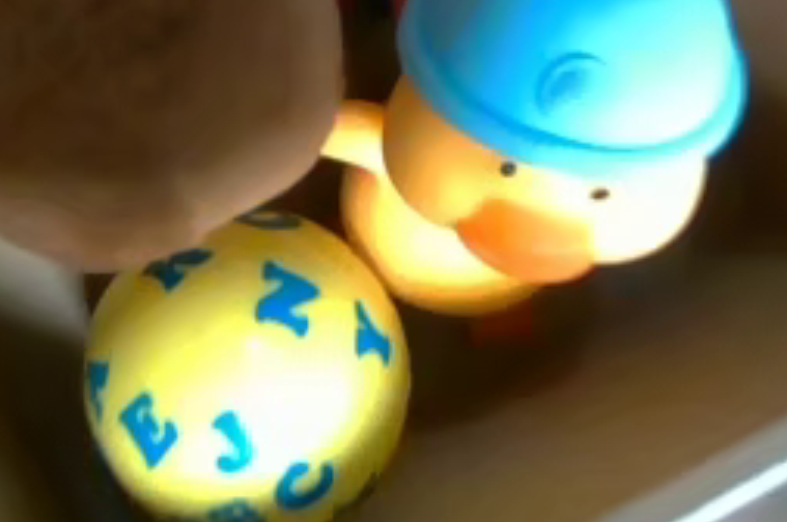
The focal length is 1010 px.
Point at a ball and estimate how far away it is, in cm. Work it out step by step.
Position in the image: (244, 361)
Edge pixels: (103, 457), (397, 314)
Apparent size = sqrt((397 - 103)**2 + (457 - 314)**2) = 327 px
Real size ~ 6.1 cm
Depth = focal length * real size / apparent size = 1010 * 6.1 / 327 = 18.8 cm
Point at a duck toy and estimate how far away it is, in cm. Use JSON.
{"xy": [555, 122], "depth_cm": 14.3}
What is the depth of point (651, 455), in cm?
17.1
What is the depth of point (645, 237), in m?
0.16
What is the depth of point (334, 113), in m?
0.16
